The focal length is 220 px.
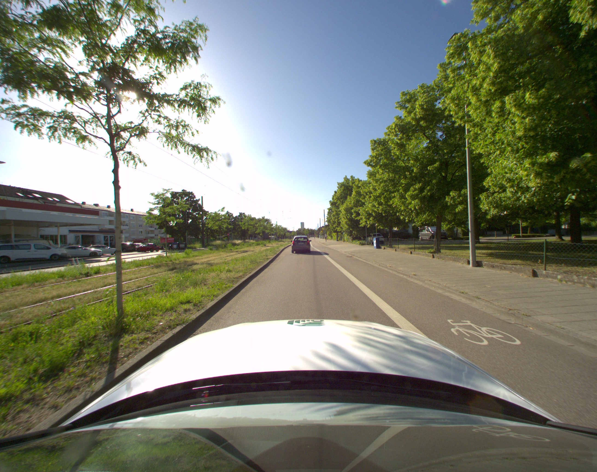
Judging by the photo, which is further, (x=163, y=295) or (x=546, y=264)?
(x=546, y=264)

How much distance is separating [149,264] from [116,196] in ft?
43.9

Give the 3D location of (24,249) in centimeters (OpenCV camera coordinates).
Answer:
(-2807, 151, 2250)

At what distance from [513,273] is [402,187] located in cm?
764

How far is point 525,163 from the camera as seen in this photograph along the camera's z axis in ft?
15.0

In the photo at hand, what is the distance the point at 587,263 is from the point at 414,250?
322 inches

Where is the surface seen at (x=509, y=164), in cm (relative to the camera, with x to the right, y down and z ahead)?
(526, -176, 567)

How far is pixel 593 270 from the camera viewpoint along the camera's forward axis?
18.5 feet

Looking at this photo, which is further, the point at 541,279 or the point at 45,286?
the point at 45,286

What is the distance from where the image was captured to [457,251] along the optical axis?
12.6 meters

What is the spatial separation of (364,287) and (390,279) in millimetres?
1581

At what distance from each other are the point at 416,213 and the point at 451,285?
24.8 feet

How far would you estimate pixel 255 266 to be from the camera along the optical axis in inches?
403

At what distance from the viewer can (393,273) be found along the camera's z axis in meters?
8.52

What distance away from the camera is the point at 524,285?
18.0 feet

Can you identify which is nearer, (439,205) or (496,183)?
(496,183)

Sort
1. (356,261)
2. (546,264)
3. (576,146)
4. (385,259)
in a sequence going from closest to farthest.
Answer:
1. (576,146)
2. (546,264)
3. (385,259)
4. (356,261)

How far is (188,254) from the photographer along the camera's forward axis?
20.8 m

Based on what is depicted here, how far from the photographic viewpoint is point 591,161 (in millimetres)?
4318

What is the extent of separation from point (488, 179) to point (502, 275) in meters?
2.81

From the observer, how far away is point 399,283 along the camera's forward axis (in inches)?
268

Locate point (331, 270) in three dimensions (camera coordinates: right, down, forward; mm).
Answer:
(1242, 1515, 9539)

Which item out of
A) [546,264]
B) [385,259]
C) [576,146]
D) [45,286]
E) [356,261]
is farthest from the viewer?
[356,261]
